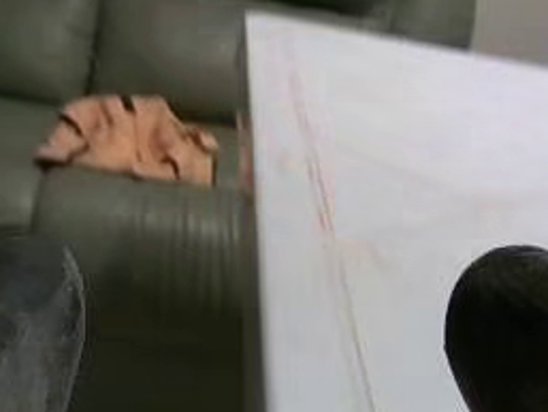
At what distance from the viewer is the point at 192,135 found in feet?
3.943

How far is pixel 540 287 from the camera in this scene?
9.1 cm

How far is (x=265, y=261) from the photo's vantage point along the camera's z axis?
0.384 metres

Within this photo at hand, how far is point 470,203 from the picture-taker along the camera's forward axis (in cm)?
49.0

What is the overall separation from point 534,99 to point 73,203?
514mm

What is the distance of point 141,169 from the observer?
3.495 ft

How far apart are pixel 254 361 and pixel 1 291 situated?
25.6cm

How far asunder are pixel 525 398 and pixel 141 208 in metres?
0.931

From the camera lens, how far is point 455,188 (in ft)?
1.663

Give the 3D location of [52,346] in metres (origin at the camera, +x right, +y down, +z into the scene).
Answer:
(-0.022, 0.014, 0.085)

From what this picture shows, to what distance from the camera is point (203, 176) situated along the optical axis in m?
1.107

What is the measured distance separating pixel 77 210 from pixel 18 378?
0.941m

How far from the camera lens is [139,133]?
1.139 meters

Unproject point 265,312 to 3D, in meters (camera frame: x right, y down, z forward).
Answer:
(-0.004, 0.042, 0.346)

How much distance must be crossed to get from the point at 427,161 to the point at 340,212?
0.389 ft

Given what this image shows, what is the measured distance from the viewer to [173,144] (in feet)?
3.764

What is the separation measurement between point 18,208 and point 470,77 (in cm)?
52.1

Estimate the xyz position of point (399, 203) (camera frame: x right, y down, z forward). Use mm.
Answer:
(66, -1, 471)
